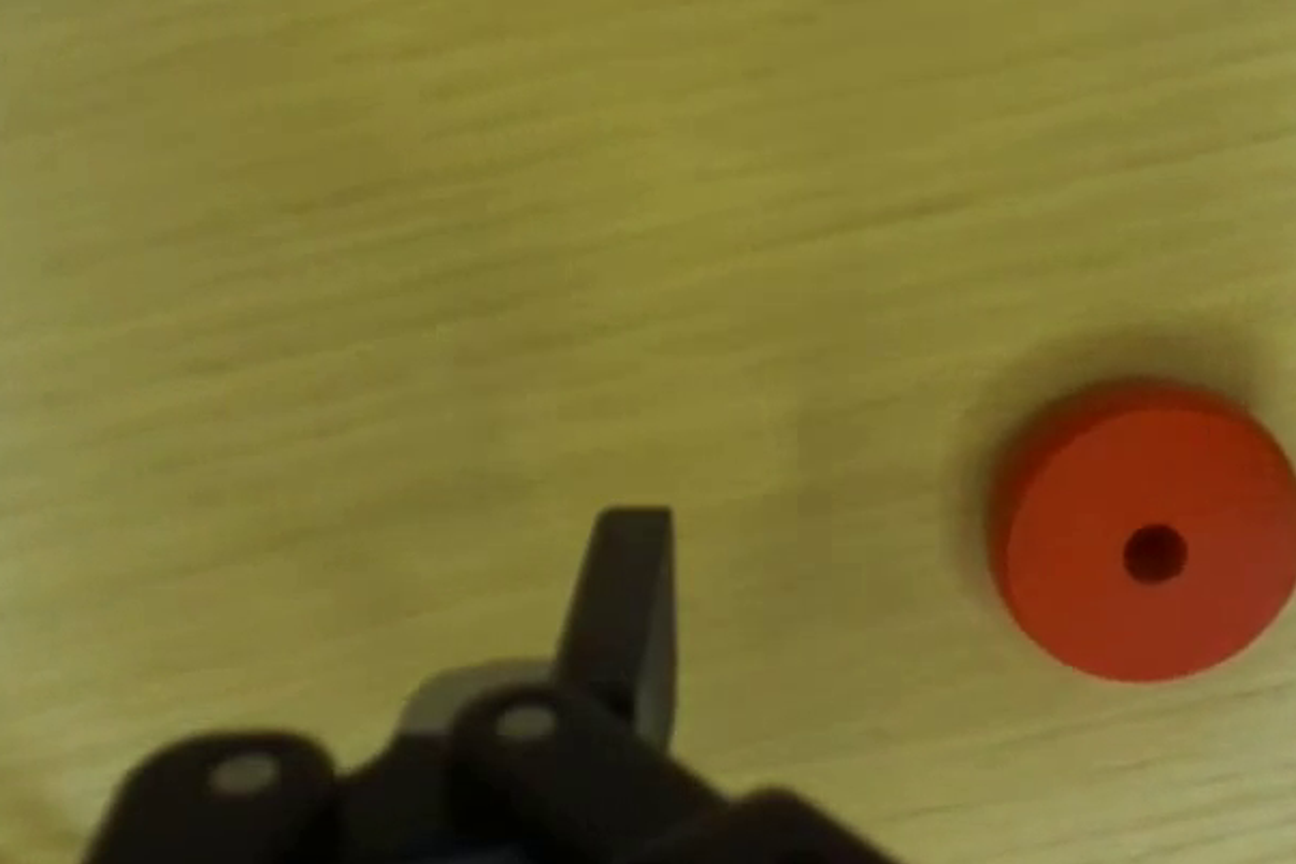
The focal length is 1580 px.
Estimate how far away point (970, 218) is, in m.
0.180
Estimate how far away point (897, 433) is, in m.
0.188
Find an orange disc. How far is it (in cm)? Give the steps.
Pixel: (1146, 514)
Edge pixels: (1147, 383), (1147, 680)
Size in the image = 680 − 383 = 297 px
Real size ≈ 3.7 cm
Depth = focal length × real size / size in the image = 1580 × 3.7 / 297 = 19.7 cm
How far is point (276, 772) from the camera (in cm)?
10.6
